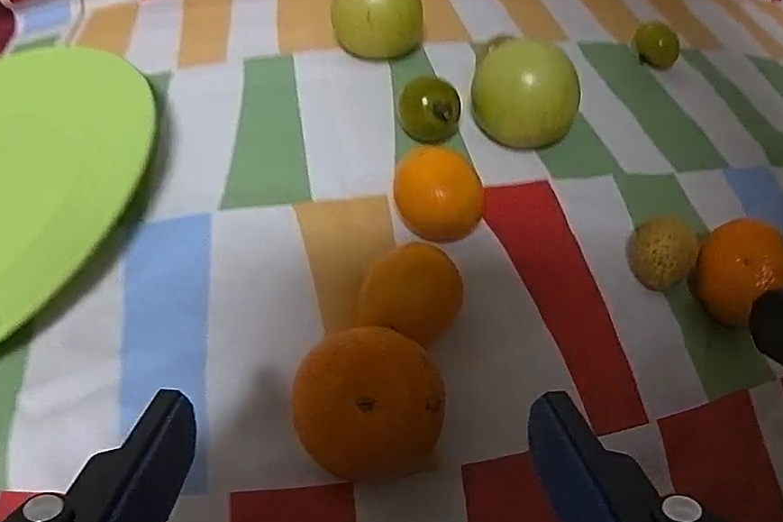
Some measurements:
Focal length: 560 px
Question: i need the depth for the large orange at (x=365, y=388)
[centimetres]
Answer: Approximately 13.3 cm

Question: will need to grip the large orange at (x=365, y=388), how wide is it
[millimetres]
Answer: Approximately 39 mm

